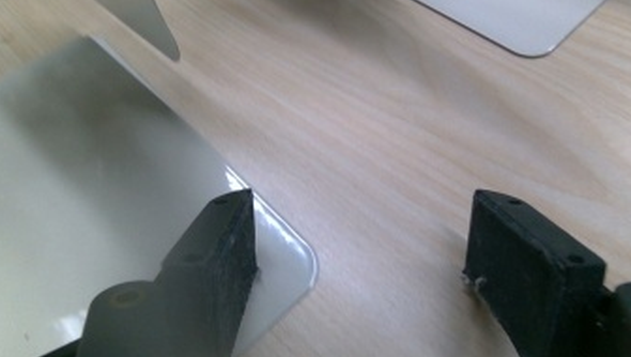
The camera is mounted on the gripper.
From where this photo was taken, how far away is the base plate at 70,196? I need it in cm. It's 12.5 centimetres away.
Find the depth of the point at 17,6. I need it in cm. Close to 17.9 centimetres.
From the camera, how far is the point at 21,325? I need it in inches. Somewhere near 4.1 inches.
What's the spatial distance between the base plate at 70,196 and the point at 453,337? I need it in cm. I get 11.6 centimetres.
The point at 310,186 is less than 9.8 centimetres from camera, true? No.
